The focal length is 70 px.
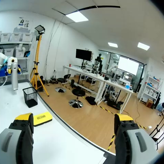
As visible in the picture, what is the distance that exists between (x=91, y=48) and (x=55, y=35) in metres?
2.944

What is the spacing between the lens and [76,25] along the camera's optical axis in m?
2.516

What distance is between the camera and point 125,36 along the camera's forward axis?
2299 millimetres

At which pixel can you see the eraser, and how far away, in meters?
(38, 118), 0.261 meters

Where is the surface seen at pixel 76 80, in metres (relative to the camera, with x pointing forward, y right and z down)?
(3.607, -0.299, -0.060)

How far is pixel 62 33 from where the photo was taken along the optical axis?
248.6cm

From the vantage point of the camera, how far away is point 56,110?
1.393m

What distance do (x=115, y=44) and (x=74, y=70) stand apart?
3369 mm

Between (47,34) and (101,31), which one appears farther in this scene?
(101,31)

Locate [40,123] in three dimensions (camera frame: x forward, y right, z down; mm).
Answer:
(248, -183, 192)

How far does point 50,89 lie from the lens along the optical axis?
2.194 metres

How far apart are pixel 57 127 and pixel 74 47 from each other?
3691 millimetres

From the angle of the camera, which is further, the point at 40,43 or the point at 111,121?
the point at 40,43

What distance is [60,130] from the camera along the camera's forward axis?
0.264 metres

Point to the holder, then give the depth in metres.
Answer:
(30, 96), 0.320 metres

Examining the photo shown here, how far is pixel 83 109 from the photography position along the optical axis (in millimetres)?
1651

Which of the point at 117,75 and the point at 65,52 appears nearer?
the point at 117,75

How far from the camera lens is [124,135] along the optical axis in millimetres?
44

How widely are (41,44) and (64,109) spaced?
7.405 feet
